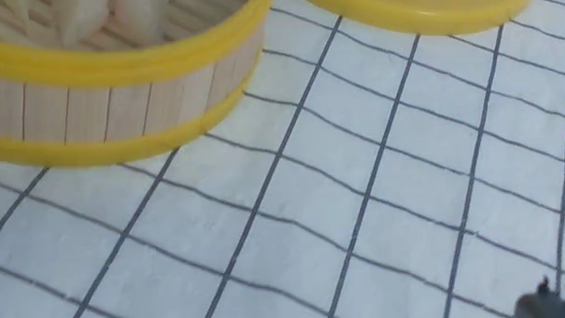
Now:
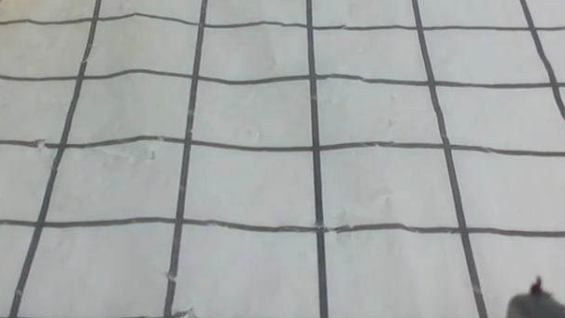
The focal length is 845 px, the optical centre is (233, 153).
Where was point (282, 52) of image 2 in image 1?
[417, 316]
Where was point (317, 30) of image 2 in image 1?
[456, 300]
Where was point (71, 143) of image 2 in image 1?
out of view
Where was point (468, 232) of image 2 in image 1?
out of view
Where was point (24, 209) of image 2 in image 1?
out of view
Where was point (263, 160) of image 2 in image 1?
out of view
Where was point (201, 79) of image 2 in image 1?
out of view
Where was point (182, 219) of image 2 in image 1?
out of view
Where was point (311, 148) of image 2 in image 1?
out of view
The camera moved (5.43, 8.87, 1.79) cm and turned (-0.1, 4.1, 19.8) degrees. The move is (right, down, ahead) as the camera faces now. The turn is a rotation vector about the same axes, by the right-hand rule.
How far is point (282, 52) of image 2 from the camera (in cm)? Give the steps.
In image 1: (417, 316)
Lens distortion: small
Without the rotation = (417, 316) rotated by (0.1, -4.1, -19.8) degrees = (399, 251)
Disparity in y = 251 - 52 = 199 px
Pixels from centre = 251 - 153 = 98 px
Depth = (focal length * move down - pixels from centre * move ahead) / disparity = (845 * 8.87 - 98 * 1.79) / 199 = (7495.15 - 175.42) / 199 = 7319.73 / 199 = 36.8 cm
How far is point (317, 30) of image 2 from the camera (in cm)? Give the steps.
In image 1: (456, 300)
Lens distortion: small
Without the rotation = (456, 300) rotated by (0.1, -4.1, -19.8) degrees = (429, 223)
Disparity in y = 223 - 30 = 193 px
Pixels from centre = 223 - 153 = 70 px
Depth = (focal length * move down - pixels from centre * move ahead) / disparity = (845 * 8.87 - 70 * 1.79) / 193 = (7495.15 - 125.3) / 193 = 7369.85 / 193 = 38.2 cm
